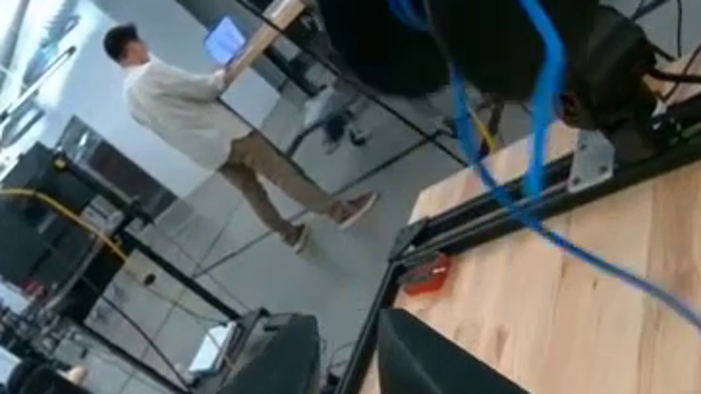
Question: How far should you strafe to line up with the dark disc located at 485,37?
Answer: Maybe 2.8 centimeters to the right.

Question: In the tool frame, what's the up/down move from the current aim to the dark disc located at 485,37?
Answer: The dark disc located at 485,37 is 4.9 centimeters up.

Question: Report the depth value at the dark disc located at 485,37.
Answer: The dark disc located at 485,37 sits about 13.0 centimeters away.

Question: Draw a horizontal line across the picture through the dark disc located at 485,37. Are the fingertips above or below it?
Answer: The fingertips appear below the dark disc located at 485,37 in the picture.

